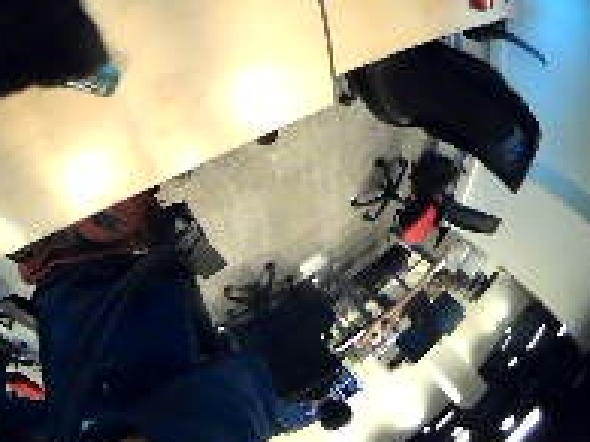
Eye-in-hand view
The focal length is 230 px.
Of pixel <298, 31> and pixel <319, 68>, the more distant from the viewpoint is pixel <319, 68>.
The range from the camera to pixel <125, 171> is 20.6 cm.
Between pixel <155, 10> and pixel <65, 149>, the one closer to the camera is pixel <155, 10>.
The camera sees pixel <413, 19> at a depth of 26.8 cm.
